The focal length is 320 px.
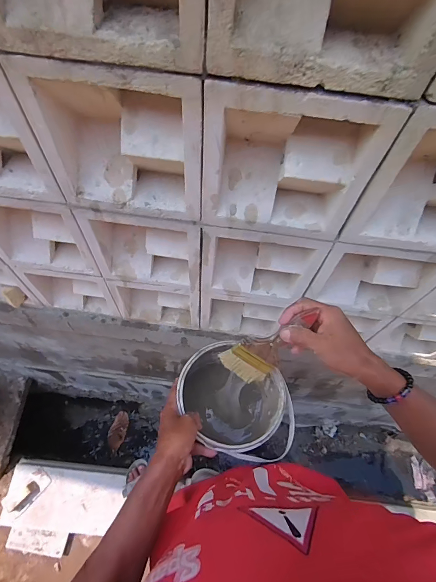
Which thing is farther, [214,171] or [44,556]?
[44,556]

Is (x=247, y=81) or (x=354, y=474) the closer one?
(x=247, y=81)

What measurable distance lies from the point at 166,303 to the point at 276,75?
0.525 metres

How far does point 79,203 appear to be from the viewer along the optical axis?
0.463 m

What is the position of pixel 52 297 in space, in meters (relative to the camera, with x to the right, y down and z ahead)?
(-0.400, 0.015, 0.759)

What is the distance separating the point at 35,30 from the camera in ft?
0.922

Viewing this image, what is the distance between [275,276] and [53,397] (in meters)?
1.484

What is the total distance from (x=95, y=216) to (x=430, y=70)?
435mm

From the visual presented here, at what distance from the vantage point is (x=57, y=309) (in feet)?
2.625

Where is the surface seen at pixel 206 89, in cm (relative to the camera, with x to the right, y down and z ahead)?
(-1.2, -19.6, 30.7)

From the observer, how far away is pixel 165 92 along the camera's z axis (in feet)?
1.034

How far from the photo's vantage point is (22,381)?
4.446 feet

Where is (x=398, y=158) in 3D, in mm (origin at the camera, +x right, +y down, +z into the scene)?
(196, -143, 342)

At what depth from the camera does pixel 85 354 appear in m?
1.105

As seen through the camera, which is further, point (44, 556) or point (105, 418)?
point (105, 418)

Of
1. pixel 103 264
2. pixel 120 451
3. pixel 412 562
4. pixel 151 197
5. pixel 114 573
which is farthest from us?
pixel 120 451

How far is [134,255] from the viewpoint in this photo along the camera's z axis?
0.608 metres

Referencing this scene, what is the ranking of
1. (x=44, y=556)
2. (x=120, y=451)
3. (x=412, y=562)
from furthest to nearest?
(x=120, y=451), (x=44, y=556), (x=412, y=562)

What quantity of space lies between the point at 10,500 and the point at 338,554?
4.241ft

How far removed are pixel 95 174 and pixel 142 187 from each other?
0.216 feet

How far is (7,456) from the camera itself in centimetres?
129.4

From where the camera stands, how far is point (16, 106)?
0.347 m

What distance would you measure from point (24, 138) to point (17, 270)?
359 mm
